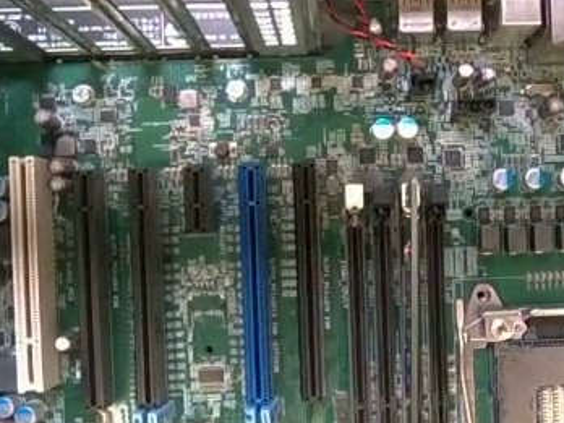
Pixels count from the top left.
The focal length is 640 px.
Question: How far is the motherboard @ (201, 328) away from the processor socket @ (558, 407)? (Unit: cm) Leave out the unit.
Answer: 14.3

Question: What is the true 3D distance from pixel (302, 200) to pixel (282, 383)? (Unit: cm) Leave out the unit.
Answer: 7.1

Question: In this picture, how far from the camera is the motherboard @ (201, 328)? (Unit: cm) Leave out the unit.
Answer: 25.0

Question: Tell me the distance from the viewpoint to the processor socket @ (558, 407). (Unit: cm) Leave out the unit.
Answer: 23.4

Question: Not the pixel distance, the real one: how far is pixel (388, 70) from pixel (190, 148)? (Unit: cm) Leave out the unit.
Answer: 8.1

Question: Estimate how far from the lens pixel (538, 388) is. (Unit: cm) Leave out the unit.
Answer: 23.5

